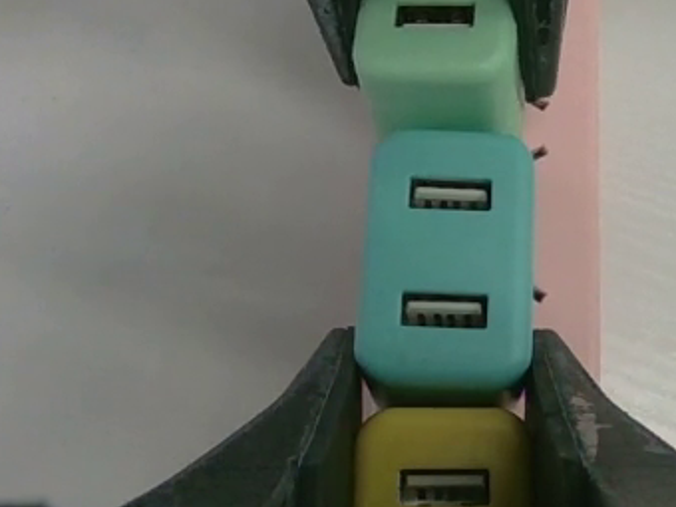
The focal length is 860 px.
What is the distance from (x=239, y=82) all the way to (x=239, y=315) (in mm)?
64

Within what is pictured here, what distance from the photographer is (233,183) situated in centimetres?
22.2

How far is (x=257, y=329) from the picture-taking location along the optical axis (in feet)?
0.68

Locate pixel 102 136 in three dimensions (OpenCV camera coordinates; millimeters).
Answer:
(-59, -30, 230)

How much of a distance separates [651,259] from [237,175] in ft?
0.35

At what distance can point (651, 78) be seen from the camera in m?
0.22

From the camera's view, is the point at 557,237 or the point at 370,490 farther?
the point at 557,237

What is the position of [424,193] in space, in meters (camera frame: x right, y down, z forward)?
(0.013, -0.009, 0.130)

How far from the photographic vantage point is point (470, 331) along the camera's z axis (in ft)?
0.40

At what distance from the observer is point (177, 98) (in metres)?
0.23

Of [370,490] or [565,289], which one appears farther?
[565,289]

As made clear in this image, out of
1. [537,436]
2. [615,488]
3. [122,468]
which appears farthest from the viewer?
[122,468]

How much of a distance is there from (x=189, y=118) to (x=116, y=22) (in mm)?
37

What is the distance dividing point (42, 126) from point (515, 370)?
0.16m

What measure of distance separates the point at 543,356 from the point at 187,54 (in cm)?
15.0

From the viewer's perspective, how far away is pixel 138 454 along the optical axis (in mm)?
200

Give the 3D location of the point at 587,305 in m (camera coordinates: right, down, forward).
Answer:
(0.052, 0.011, 0.172)

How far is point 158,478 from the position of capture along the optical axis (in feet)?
0.65

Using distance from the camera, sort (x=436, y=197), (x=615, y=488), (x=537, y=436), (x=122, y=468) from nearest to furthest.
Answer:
(x=615, y=488) → (x=537, y=436) → (x=436, y=197) → (x=122, y=468)

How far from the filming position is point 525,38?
132 millimetres

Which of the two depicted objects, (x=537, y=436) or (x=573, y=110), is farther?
(x=573, y=110)

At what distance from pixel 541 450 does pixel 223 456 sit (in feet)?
0.12

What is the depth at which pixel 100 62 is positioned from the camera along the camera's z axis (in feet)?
0.78
